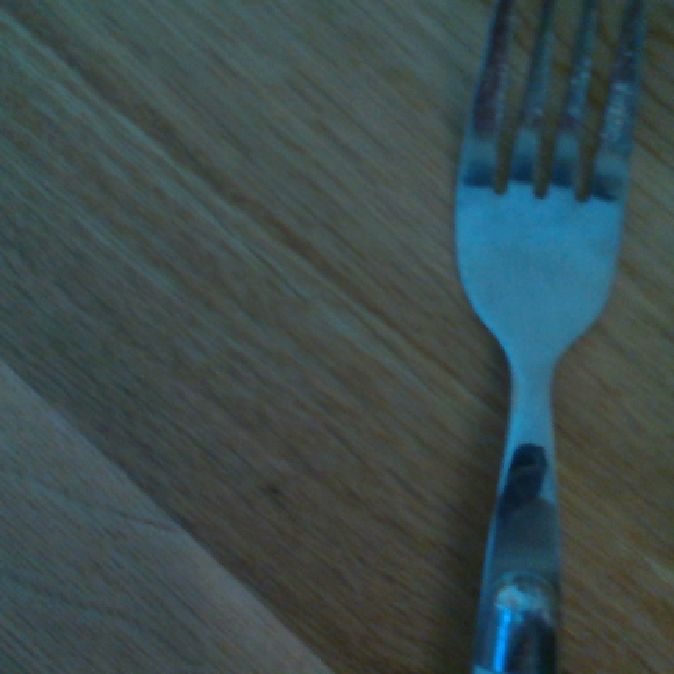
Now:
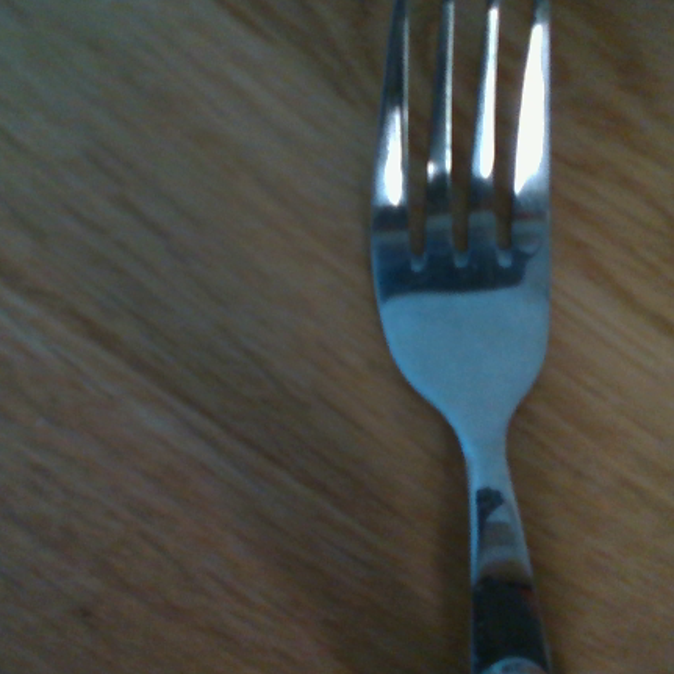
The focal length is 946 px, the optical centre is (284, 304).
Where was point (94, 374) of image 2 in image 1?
[288, 274]
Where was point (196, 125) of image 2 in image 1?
[391, 59]
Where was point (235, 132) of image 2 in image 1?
[425, 67]
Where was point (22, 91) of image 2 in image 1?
[239, 20]
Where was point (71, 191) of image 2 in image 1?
[276, 111]
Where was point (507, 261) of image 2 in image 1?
moved
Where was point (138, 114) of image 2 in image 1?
[340, 47]
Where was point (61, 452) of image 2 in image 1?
[256, 340]
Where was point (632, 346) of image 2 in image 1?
out of view
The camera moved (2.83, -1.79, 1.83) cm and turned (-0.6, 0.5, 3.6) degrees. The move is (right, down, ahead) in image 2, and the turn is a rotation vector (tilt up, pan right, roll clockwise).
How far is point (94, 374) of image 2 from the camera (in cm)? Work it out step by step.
In image 1: (288, 274)
Lens distortion: small
Corrected for the turn = (288, 274) rotated by (0.6, -0.5, -3.6) degrees = (278, 264)
Parallax in x = 278 − 94 = 184 px
Pixels from centre = 278 − 284 = -6 px
Depth = (focal length × move right − pixels from centre × move ahead) / parallax = (946 × 2.83 − (-6) × 1.83) / 184 = (2677.18 − (-10.98)) / 184 = 2688.16 / 184 = 14.6 cm
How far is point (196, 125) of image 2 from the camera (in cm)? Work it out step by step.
In image 1: (391, 59)
Lens distortion: small
Corrected for the turn = (391, 59) rotated by (0.6, -0.5, -3.6) degrees = (367, 43)
Parallax in x = 367 − 196 = 171 px
Pixels from centre = 367 − 284 = 83 px
Depth = (focal length × move right − pixels from centre × move ahead) / parallax = (946 × 2.83 − 83 × 1.83) / 171 = (2677.18 − 151.89) / 171 = 2525.29 / 171 = 14.8 cm
